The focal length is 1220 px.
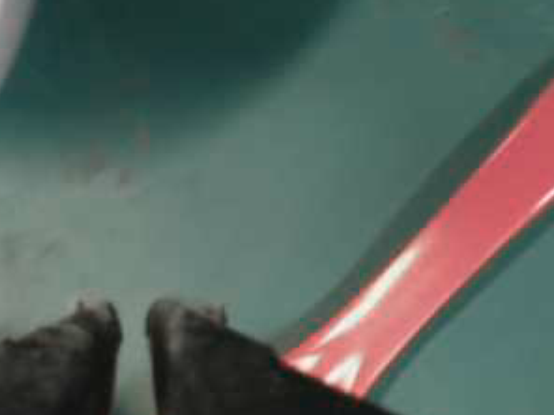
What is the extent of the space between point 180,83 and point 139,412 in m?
0.08

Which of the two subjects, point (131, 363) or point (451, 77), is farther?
point (131, 363)

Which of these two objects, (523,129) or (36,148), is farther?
(36,148)

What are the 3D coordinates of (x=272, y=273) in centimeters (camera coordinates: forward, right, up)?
(25.9, -0.1, -1.4)

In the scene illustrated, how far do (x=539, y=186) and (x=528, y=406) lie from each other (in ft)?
0.15

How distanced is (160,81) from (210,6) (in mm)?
20

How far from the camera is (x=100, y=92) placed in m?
0.27

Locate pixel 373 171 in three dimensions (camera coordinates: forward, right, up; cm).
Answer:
(24.8, 1.9, 0.7)

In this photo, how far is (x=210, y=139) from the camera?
0.851 feet

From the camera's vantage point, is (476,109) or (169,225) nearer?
(476,109)

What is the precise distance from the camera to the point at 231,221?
0.856 feet

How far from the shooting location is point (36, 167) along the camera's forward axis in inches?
10.87

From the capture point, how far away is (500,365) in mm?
245

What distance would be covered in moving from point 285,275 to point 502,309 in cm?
4.5

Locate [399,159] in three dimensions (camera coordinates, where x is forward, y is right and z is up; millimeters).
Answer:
(245, 24, 9)

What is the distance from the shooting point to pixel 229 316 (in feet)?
0.87

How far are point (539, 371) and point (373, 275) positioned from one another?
0.122 ft

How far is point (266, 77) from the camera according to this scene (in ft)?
0.83

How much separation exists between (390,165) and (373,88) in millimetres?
16

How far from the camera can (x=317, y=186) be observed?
9.94 inches

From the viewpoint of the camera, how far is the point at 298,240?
0.26 metres
